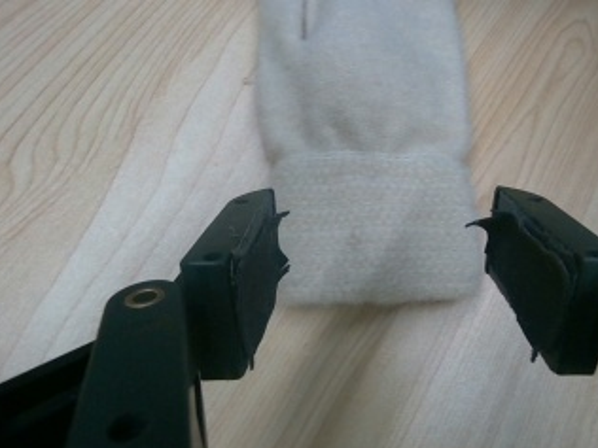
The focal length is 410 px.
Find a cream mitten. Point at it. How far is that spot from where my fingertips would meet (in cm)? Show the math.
Where the fingertips would meet: at (376, 209), depth: about 10.8 cm
Cream mitten: at (364, 112), depth: about 14.7 cm
Forward = object depth - fingertip depth = 14.7 - 10.8 = 3.9 cm
Right of the fingertips: about -0.2 cm
Down from the fingertips: about -3.7 cm
Distance = sqrt(forward^2 + right^2 + down^2) = sqrt(3.9^2 + (-0.2)^2 + (-3.7)^2) = 5.4 cm
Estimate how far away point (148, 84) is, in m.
0.170
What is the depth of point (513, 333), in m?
0.151
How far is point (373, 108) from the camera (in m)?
0.148
